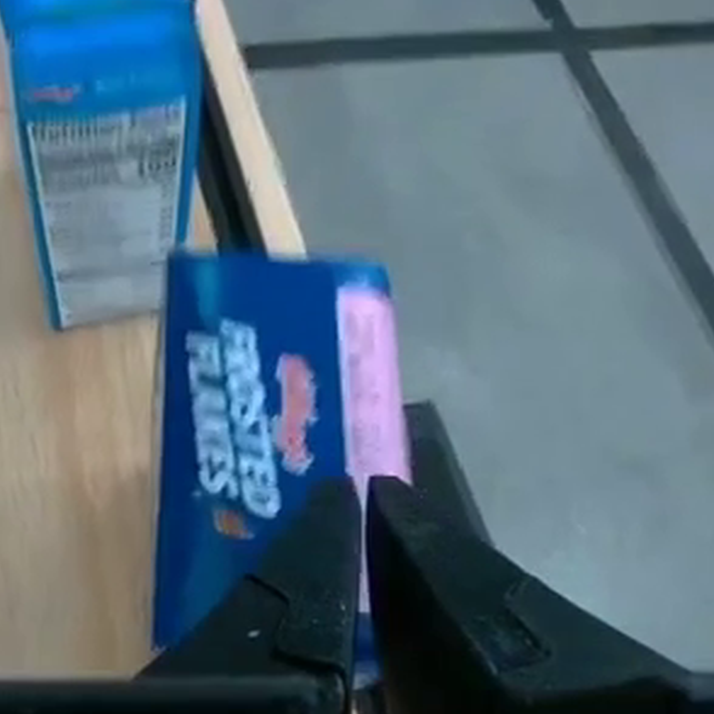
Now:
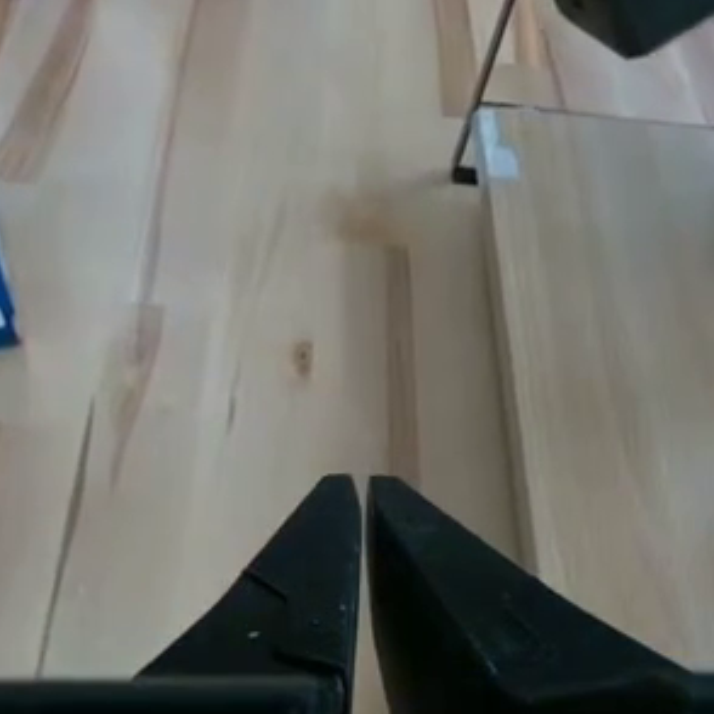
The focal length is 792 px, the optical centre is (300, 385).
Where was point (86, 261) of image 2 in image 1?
out of view
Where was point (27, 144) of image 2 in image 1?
out of view
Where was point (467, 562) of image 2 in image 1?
on the gripper
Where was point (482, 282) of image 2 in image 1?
out of view
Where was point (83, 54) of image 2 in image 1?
out of view
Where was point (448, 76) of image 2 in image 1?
out of view
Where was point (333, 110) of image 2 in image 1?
out of view
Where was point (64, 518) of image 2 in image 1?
out of view
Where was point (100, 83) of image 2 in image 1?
out of view
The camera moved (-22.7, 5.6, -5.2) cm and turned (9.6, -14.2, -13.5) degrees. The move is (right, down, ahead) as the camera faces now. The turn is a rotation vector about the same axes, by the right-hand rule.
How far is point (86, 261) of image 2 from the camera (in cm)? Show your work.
Match in image 1: out of view, so can't triangulate
Depth ~ 35.1 cm
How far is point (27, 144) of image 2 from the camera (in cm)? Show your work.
Match in image 1: out of view, so can't triangulate
Depth ~ 38.7 cm
